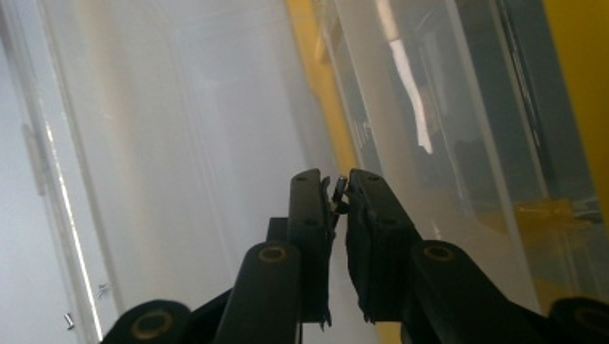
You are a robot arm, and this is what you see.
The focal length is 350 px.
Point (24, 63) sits 24 cm from the camera.
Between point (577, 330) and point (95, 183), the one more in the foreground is point (577, 330).
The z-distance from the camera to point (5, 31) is 24 cm.
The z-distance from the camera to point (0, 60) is 24 cm.
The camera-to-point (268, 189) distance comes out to 25 cm.
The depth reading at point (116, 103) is 25 cm.
